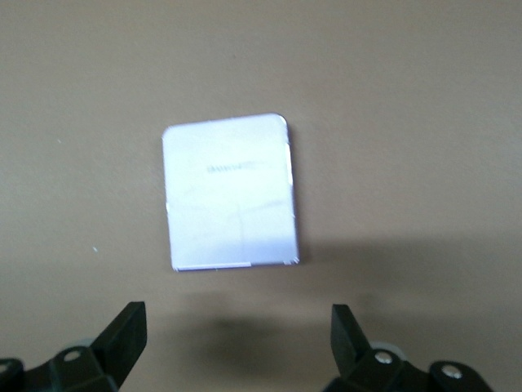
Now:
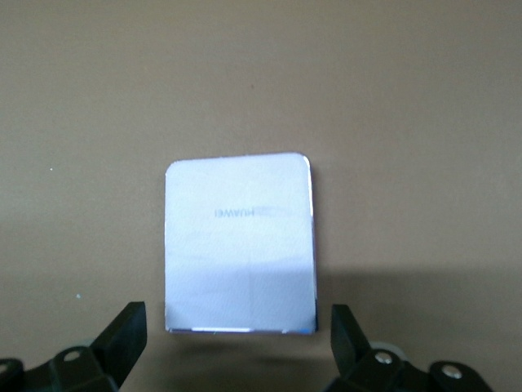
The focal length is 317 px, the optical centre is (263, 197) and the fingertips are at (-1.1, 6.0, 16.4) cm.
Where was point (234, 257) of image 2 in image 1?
[225, 205]
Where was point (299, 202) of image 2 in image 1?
[279, 155]
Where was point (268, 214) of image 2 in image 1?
[253, 167]
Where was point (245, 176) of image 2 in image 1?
[232, 136]
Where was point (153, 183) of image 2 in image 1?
[152, 148]
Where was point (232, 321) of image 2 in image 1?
[228, 258]
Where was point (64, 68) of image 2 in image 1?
[60, 47]
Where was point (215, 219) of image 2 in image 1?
[208, 174]
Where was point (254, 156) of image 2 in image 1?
[238, 118]
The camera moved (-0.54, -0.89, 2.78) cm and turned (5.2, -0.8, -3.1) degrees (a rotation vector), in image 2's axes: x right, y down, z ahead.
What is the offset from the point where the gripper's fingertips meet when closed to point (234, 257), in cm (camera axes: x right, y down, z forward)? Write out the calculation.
Match in image 1: (225, 205)
Lens distortion: small
With the camera's turn undone = (225, 205) rotated by (-5.2, 0.8, 3.1) degrees = (228, 232)
Disparity in y = 232 - 257 = -25 px
Pixels from centre = 232 - 197 = 35 px
Depth = (focal length × move down - pixels from centre × move ahead) / disparity = (317 × (-0.89) - 35 × 2.78) / (-25) = (-282.13 - 97.3) / (-25) = -379.43 / (-25) = 15.2 cm
Right of the camera = (x - centre x) × depth / focal length = (234 - 263) × 15.2 / 317 = -1.4 cm
Down from the camera = (y - centre y) × depth / focal length = (257 - 197) × 15.2 / 317 = 2.9 cm
From the fingertips = (right, down, depth) - fingertips = (-1.4, 2.9, 15.2) - (-1.1, 6.0, 16.4) = (-0.3, -3.1, -1.2) cm
Would the fingertips close on that exact spot? no
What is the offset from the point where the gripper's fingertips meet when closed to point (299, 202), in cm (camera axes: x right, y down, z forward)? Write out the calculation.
Match in image 1: (279, 155)
Lens distortion: small
With the camera's turn undone = (279, 155) rotated by (-5.2, 0.8, 3.1) degrees = (285, 185)
Disparity in y = 185 - 202 = -17 px
Pixels from centre = 185 - 197 = -12 px
Depth = (focal length × move down - pixels from centre × move ahead) / disparity = (317 × (-0.89) - (-12) × 2.78) / (-17) = (-282.13 - (-33.36)) / (-17) = -248.77 / (-17) = 14.6 cm
Right of the camera = (x - centre x) × depth / focal length = (299 - 263) × 14.6 / 317 = 1.7 cm
Down from the camera = (y - centre y) × depth / focal length = (202 - 197) × 14.6 / 317 = 0.2 cm
From the fingertips = (right, down, depth) - fingertips = (1.7, 0.2, 14.6) - (-1.1, 6.0, 16.4) = (2.8, -5.8, -1.8) cm
Would the fingertips close on that exact spot? no
